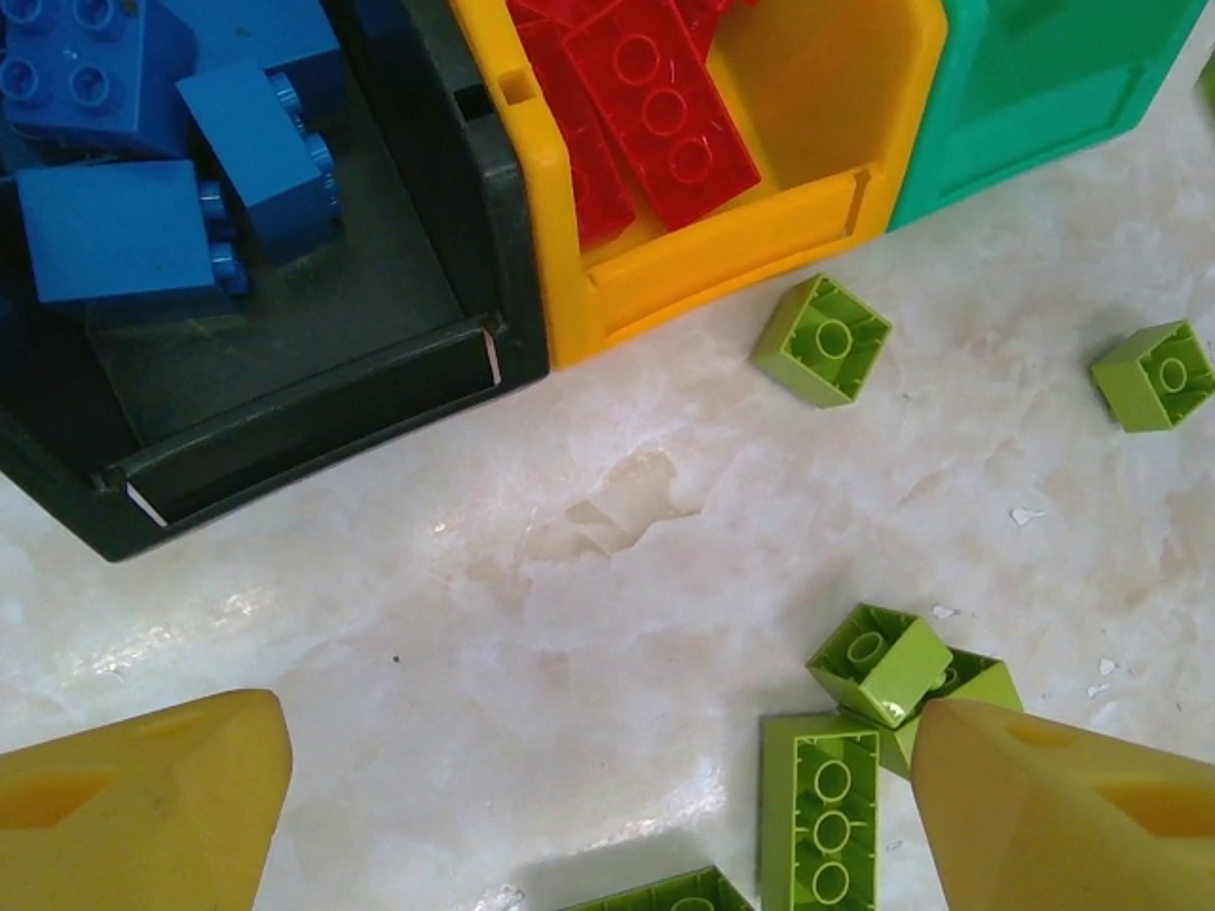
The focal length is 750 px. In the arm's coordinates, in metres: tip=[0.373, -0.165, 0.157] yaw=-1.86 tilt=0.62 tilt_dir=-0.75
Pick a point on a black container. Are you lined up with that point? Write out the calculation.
Black container: pixel (285, 409)
Where the gripper would land if lowered straight down: (460, 613)
Gap right in the picture ≈ -0.049 m
Gap up in the picture ≈ 0.054 m
Picture right, in the arm's axes = (cos(yaw), sin(yaw)) = (cos(-1.86), sin(-1.86)) = (-0.285, -0.958)
Picture up, in the arm's axes = (-sin(yaw), cos(yaw)) = (0.958, -0.285)
Move = gap right × picture right + gap up × picture up = -0.049 × (-0.285, -0.958) + 0.054 × (0.958, -0.285) = (0.066, 0.032) m
New position = tip + move = (0.373, -0.165) + (0.066, 0.032) = (0.439, -0.133) m
Distance to move = √(0.066² + 0.032²) = 0.073 m
Lined up (within 0.02 m)? 0.073 ≥ 0.02, so no
